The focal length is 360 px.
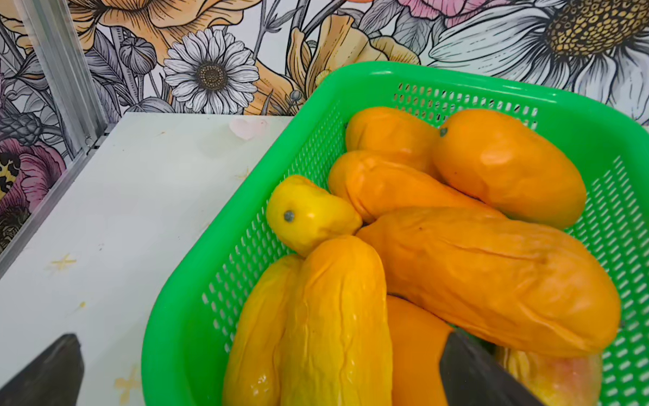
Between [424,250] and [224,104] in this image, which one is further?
[224,104]

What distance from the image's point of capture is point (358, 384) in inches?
7.41

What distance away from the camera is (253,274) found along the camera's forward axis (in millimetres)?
259

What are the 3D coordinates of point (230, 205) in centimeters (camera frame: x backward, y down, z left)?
(-24.4, 0.1, 6.5)

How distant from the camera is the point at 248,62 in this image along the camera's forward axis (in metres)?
0.43

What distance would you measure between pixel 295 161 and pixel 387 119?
12.0 centimetres

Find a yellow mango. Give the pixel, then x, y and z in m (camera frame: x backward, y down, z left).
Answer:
(332, 358), at (-0.190, 0.068, -0.002)

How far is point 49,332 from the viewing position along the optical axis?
0.27 meters

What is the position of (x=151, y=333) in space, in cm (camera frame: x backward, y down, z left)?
(-18.4, 6.1, 8.8)

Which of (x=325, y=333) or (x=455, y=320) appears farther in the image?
(x=455, y=320)

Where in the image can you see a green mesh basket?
(461, 81)

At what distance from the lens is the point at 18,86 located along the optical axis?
343 millimetres

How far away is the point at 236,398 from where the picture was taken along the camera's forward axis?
8.26 inches

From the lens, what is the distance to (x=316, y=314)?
7.90 inches

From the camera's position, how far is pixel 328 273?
209 millimetres

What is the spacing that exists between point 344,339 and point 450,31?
36.2 centimetres

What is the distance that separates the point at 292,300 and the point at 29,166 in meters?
0.37

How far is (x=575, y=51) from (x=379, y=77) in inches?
9.33
